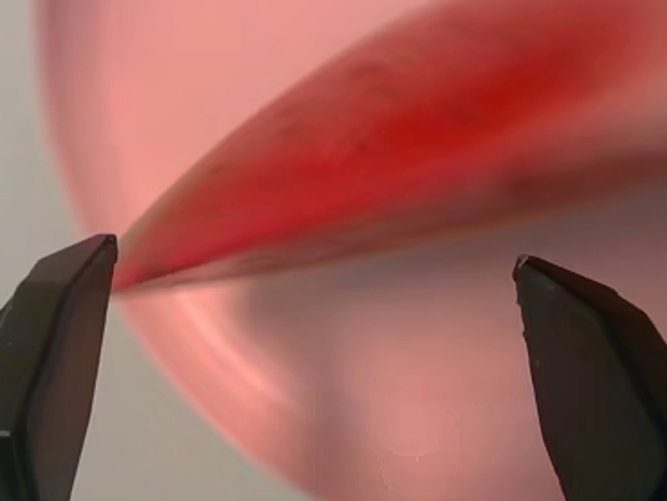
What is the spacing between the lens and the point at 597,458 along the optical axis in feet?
0.322

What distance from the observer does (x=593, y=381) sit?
0.328 feet

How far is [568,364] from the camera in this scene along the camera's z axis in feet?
0.353

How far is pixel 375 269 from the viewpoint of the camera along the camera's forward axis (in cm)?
18.0

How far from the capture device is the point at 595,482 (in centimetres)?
9.8

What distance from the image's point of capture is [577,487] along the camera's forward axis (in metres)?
0.103

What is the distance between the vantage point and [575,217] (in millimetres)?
152

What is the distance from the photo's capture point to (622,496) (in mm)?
91

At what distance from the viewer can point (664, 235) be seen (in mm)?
144
